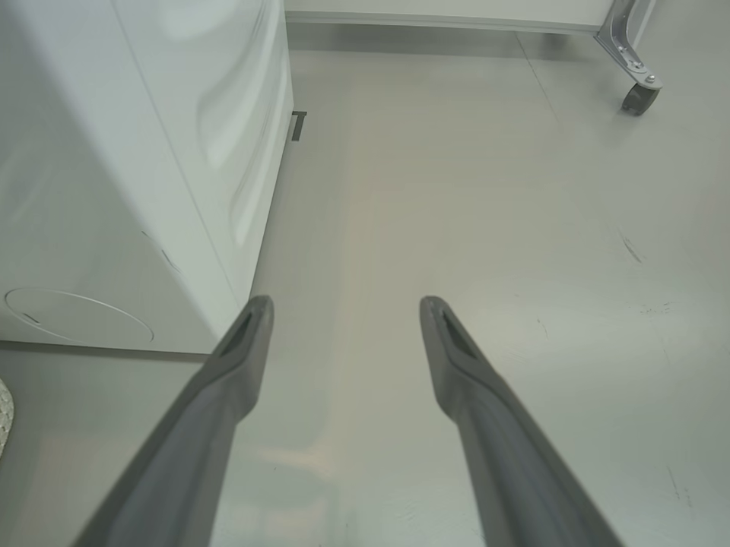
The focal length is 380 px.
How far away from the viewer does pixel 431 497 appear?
28.9 cm

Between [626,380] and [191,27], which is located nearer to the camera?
[191,27]

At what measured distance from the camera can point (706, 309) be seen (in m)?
0.427

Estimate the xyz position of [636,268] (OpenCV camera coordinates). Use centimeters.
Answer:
(30.7, -0.5, 46.2)

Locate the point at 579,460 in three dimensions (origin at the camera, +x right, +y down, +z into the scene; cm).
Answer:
(17.4, 15.3, 31.5)

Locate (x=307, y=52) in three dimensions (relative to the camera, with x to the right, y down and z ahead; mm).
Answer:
(-127, -464, 822)

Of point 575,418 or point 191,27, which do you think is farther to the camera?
point 575,418

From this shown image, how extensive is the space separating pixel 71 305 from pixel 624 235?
58.4 cm

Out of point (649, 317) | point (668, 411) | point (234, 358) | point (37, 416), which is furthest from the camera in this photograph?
point (649, 317)

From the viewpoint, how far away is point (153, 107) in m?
0.189

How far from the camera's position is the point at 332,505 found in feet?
0.913

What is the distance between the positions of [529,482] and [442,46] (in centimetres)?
95.0

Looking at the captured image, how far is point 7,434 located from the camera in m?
0.286

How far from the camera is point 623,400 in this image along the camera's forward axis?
352mm

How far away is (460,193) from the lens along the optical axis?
1.752 ft

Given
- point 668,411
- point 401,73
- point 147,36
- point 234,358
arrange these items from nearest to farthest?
1. point 234,358
2. point 147,36
3. point 668,411
4. point 401,73

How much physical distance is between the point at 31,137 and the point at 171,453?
0.159 meters

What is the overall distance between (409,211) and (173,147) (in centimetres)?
33.4

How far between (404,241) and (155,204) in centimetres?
31.5

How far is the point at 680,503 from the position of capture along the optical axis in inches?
11.68

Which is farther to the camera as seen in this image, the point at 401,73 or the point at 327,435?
the point at 401,73

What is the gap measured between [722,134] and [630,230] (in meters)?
0.350

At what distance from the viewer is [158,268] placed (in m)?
0.215
